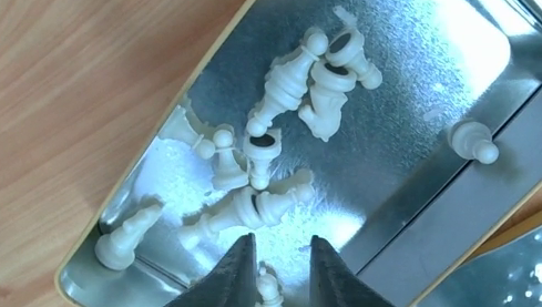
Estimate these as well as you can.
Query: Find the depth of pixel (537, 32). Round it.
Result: 19 centimetres
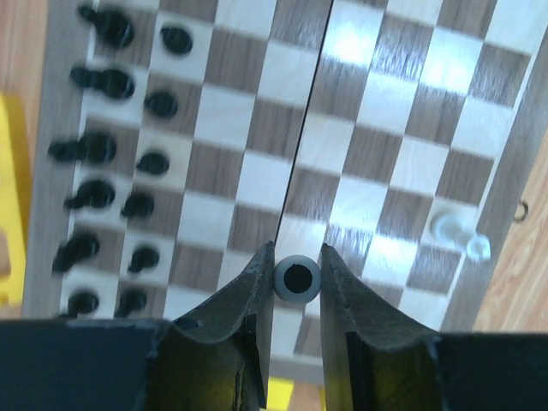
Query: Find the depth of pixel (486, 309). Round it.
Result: 26 centimetres
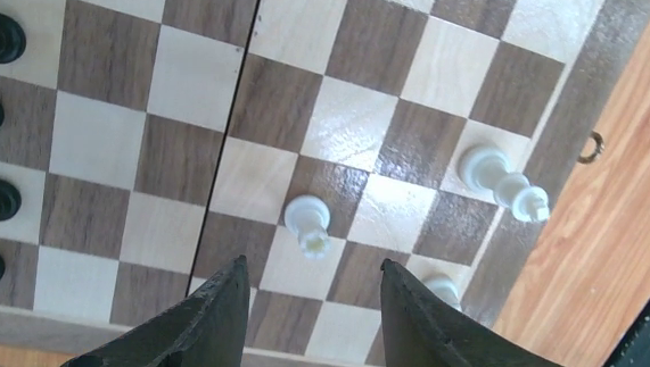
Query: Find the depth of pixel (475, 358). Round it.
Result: 8 centimetres
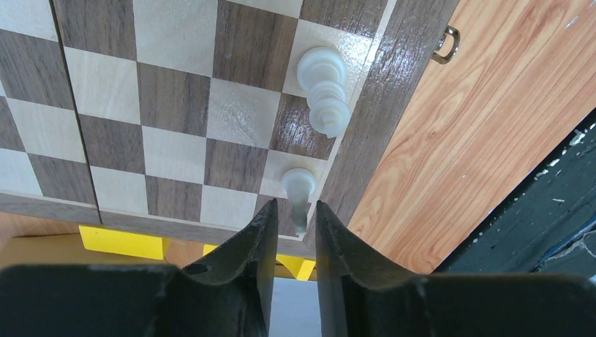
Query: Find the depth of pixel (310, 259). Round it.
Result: 21 centimetres
